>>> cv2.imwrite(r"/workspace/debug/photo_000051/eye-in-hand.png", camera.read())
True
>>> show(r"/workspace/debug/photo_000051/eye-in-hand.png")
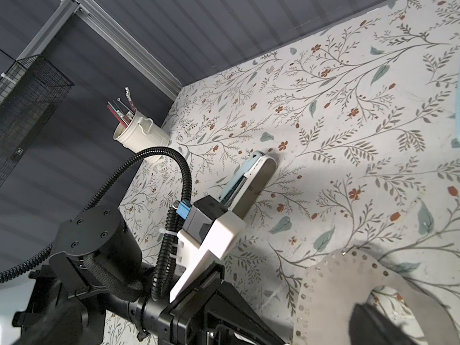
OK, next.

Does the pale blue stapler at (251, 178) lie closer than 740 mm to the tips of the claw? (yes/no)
yes
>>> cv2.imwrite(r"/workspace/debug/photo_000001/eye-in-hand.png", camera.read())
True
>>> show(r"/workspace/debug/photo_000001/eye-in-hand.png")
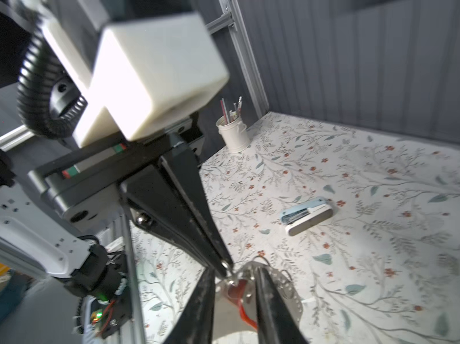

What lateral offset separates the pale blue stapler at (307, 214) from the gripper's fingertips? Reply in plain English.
Maybe 154 mm right.
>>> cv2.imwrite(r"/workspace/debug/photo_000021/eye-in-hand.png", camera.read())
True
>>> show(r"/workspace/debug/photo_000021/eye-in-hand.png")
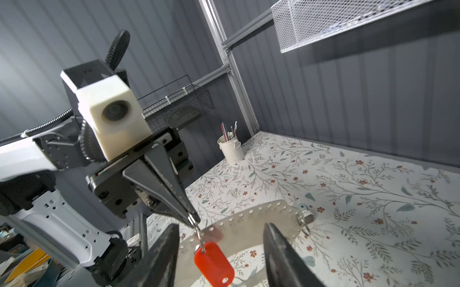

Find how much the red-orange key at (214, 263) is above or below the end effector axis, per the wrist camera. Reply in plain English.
Nudge it 54 mm down.
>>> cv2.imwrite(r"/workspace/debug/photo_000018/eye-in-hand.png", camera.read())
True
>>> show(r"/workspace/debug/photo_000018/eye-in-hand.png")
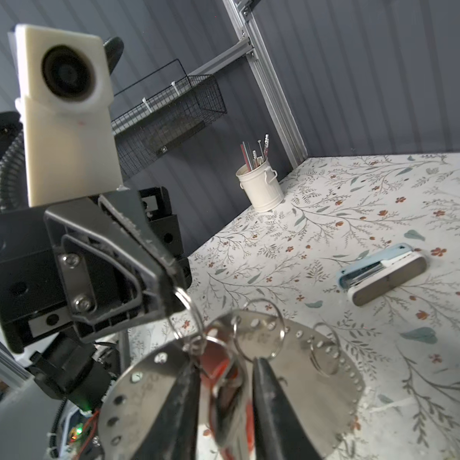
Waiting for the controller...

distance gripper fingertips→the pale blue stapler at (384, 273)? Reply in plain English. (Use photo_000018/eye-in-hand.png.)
Approximately 313 mm.
